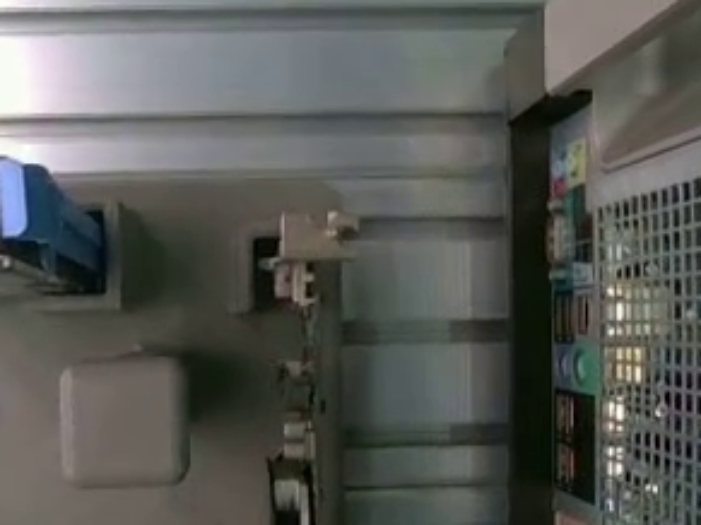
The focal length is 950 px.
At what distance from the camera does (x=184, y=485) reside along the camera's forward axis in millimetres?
347

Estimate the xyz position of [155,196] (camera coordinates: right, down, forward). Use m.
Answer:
(-0.073, -0.025, 0.354)

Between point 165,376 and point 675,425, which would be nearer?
point 165,376

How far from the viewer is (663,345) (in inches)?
10.76

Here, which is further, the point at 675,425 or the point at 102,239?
the point at 102,239

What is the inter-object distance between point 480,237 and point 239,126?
10.1cm

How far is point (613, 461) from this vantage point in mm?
305

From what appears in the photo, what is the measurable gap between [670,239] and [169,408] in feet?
0.480

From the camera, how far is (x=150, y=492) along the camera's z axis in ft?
1.132

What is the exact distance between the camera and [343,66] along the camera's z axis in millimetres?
371

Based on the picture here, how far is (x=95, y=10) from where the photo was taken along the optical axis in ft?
1.182

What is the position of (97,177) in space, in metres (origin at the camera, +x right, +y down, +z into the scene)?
(-0.096, -0.032, 0.356)

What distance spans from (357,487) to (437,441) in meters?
0.035

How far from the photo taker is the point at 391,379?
1.202 ft

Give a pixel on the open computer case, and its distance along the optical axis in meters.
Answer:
[682,384], 0.262 meters

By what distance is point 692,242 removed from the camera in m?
0.259

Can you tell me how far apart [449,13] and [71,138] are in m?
0.151
